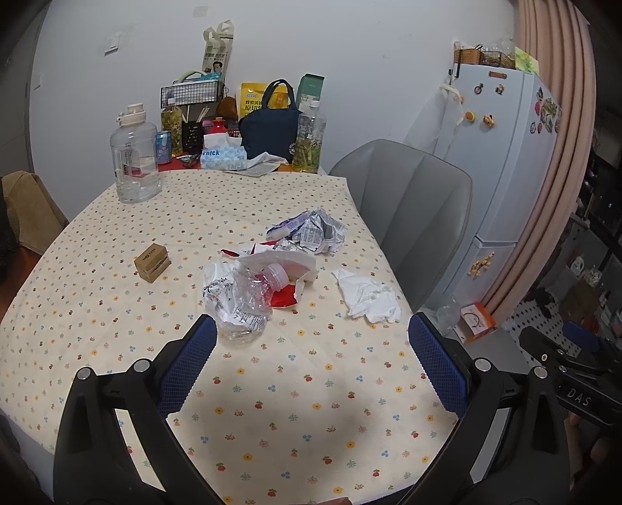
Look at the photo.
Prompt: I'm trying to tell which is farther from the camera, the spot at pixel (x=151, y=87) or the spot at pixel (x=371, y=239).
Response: My answer is the spot at pixel (x=151, y=87).

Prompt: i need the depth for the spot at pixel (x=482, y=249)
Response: Roughly 92.1 cm.

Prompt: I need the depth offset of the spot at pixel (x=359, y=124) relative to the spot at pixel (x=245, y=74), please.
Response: The gap is 23.1 cm.

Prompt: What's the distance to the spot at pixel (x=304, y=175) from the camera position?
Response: I'd say 66.2 cm.

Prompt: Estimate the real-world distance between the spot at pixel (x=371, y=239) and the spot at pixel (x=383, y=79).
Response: Somewhere around 96.4 cm.

